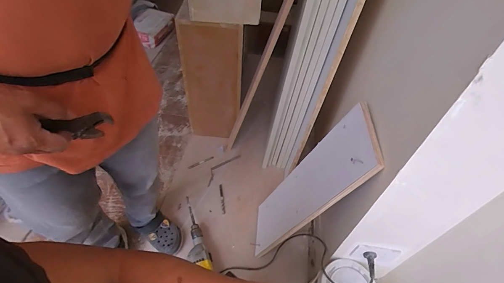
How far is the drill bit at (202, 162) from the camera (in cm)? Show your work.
Edges: (187, 168), (214, 156)
Real span ≈ 13.3 cm
Apparent span = sqrt((214 - 187)^2 + (168 - 156)^2) = 30 px
Focal length ≈ 270 px
Depth = focal length * real span / apparent span = 270 * 13.3 / 30 = 119.7 cm
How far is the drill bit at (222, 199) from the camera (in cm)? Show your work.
Edges: (220, 184), (224, 214)
Real span ≈ 12.9 cm
Apparent span = sqrt((224 - 220)^2 + (214 - 184)^2) = 30 px
Depth = focal length * real span / apparent span = 270 * 12.9 / 30 = 116.1 cm
